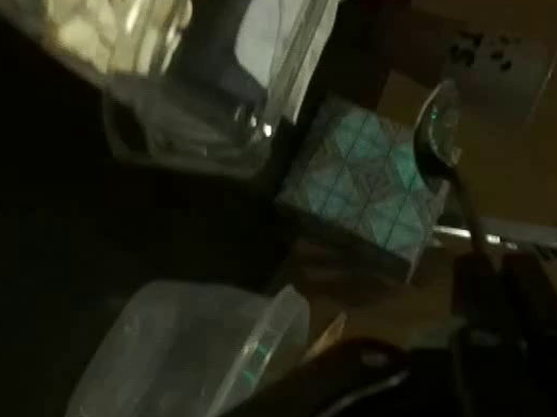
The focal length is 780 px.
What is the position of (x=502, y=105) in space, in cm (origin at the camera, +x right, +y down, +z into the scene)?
(21.3, -9.8, 73.0)

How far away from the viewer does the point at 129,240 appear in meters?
0.411

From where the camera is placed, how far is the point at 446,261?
861 millimetres

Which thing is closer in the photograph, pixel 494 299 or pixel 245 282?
pixel 494 299

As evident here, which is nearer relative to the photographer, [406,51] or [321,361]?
[321,361]

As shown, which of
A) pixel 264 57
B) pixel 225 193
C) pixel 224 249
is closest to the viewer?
pixel 264 57

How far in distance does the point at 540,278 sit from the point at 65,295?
262 mm

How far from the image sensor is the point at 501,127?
0.746 meters

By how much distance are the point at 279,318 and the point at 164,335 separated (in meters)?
0.062

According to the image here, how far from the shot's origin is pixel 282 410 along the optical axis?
10.7 cm

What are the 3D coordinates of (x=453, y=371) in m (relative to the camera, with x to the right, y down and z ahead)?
(0.027, 0.025, 0.117)

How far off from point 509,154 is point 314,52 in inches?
21.96

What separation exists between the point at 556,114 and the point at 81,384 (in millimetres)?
872

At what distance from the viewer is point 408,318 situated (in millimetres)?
806

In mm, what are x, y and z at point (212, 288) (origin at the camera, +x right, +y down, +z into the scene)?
(-36, 45, 444)

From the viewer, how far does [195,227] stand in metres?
0.502

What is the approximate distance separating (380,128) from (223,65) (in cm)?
26.9

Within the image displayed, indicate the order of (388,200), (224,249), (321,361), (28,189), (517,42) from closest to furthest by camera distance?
(321,361)
(28,189)
(224,249)
(388,200)
(517,42)

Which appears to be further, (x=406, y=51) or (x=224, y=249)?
(x=406, y=51)

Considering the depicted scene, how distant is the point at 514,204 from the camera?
0.969m

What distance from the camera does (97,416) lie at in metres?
0.420

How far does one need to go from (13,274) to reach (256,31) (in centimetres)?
19.9

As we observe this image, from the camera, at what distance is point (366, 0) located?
0.682 m
